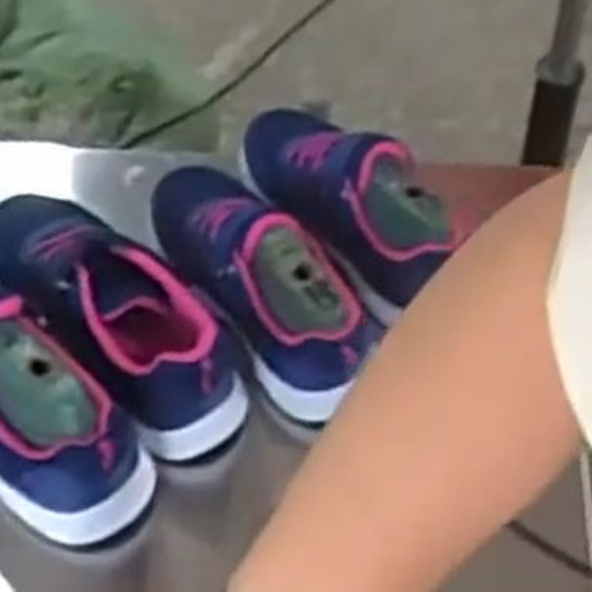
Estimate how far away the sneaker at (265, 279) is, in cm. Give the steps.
Edges: (173, 170), (340, 402)
Real span across the view ≈ 17.9 cm
Span in pixels = √((340 - 173)² + (402 - 170)²) = 286 px
Focal length ≈ 1200 px
Distance from the camera = focal length × real span / span in pixels = 1200 × 17.9 / 286 = 75.1 cm
